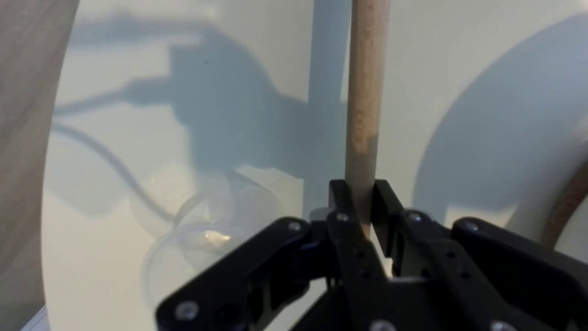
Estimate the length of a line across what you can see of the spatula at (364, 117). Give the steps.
Real span ≈ 1.4 cm
Edges: (347, 116), (380, 118)
Apparent span = √((380 - 347)² + (118 - 116)²) = 33 px
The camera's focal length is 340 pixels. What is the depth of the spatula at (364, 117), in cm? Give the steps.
Distance from the camera = focal length · real span / apparent span = 340 · 1.4 / 33 = 14.4 cm
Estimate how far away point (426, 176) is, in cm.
20.1
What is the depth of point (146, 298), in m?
0.245
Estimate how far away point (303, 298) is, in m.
0.237
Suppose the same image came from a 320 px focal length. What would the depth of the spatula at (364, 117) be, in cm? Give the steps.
Distance from the camera = focal length · real span / apparent span = 320 · 1.4 / 33 = 13.6 cm
